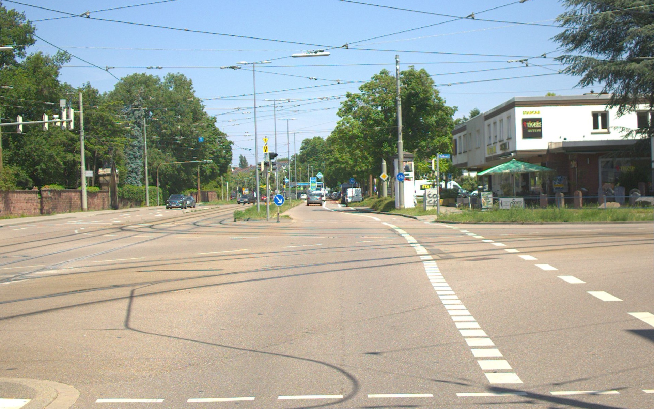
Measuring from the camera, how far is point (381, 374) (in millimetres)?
9623

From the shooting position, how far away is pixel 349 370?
387 inches

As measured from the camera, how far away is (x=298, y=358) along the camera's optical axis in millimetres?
10574

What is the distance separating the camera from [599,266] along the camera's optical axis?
21475 mm

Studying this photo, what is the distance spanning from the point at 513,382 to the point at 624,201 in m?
49.1

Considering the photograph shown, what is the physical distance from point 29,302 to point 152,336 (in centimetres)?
481

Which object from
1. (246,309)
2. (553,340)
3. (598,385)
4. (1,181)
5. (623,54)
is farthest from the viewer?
(1,181)

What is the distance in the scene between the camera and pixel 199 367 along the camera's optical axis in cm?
1022

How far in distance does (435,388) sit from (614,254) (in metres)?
16.6

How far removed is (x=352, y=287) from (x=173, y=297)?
9.59 feet

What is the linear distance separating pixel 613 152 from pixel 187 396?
6398 centimetres

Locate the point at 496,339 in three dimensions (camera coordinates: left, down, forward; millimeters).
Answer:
(-1713, 1383, 11675)

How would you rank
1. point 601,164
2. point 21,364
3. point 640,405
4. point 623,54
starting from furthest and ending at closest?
point 601,164
point 623,54
point 21,364
point 640,405

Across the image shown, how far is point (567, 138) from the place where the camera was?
2870 inches

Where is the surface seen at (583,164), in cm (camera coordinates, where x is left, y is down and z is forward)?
(-1580, -217, 7124)

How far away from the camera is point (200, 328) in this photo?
1295 centimetres

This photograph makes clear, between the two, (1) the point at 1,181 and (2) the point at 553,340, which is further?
(1) the point at 1,181

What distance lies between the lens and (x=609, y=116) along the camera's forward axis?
7298cm

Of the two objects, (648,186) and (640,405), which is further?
(648,186)

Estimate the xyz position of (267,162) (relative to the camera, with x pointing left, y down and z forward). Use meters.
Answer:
(3.10, -2.04, 62.74)

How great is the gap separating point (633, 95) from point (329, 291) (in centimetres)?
4551

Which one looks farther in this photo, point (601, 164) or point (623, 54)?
point (601, 164)

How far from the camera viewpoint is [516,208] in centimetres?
5628
